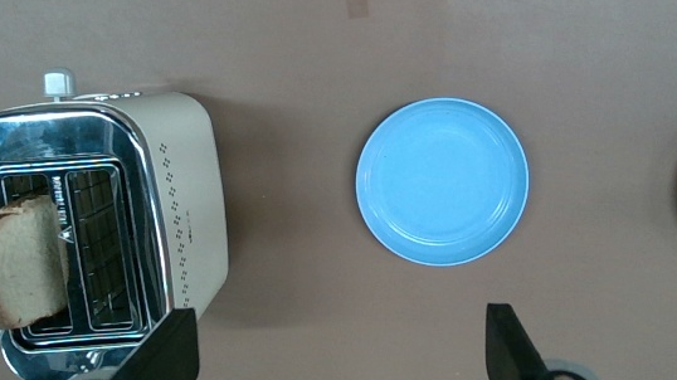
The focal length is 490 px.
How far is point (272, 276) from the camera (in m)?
0.599
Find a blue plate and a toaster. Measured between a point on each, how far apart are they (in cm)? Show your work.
Blue plate: pixel (443, 171), depth ~ 57.4 cm
Toaster: pixel (125, 164), depth ~ 39.2 cm
Offset across the image ~ 28.3 cm
Depth offset = 57.4 - 39.2 = 18.2 cm
Straight-line distance = sqrt(offset across the image**2 + depth offset**2) = sqrt(28.3**2 + 18.2**2) = 33.6 cm
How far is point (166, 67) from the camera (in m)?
0.561
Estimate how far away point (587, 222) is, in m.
0.590
